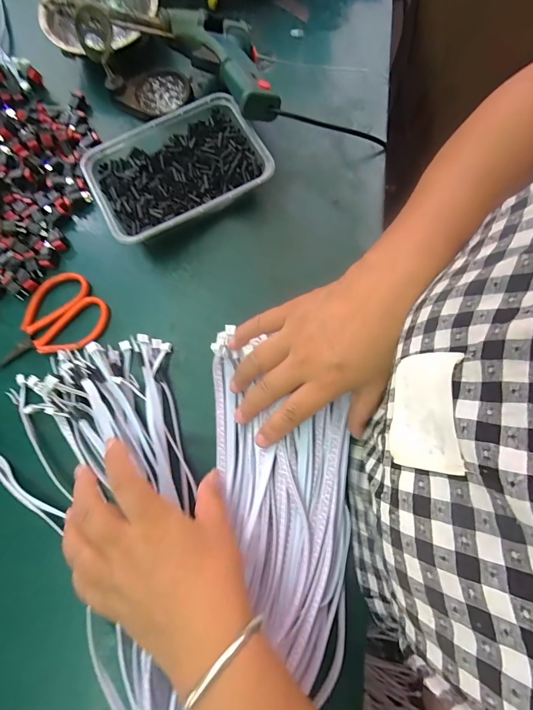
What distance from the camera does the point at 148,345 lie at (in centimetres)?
30.5

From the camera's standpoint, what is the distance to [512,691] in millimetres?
117

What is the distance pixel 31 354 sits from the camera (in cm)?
32.3

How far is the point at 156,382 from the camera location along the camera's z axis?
29.7 centimetres

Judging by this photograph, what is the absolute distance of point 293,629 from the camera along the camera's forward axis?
0.788 feet

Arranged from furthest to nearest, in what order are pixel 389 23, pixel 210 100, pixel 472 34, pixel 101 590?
pixel 472 34 → pixel 389 23 → pixel 210 100 → pixel 101 590

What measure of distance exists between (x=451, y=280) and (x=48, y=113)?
0.46 meters

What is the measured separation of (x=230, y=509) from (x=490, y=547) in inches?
7.28

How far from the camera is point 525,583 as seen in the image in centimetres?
12.1

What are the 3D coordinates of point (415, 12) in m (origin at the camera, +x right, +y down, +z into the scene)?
(0.273, -0.627, 0.609)

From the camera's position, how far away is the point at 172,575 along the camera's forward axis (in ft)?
0.64

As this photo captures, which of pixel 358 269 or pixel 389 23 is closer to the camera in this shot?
pixel 358 269

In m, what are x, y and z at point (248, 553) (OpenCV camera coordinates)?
(-0.014, 0.150, 0.251)

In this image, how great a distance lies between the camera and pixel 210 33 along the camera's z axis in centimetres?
32.6

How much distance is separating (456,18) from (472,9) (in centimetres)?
2.6

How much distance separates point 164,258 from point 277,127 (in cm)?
18.7

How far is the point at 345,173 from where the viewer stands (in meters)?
0.35

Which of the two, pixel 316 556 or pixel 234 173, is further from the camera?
pixel 234 173

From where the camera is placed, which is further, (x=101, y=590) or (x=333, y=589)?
(x=333, y=589)

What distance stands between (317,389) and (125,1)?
495mm

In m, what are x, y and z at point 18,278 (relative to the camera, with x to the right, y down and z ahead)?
(-0.243, -0.075, 0.326)

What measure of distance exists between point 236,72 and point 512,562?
0.41 metres

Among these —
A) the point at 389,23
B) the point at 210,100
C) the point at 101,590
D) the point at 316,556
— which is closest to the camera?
the point at 101,590
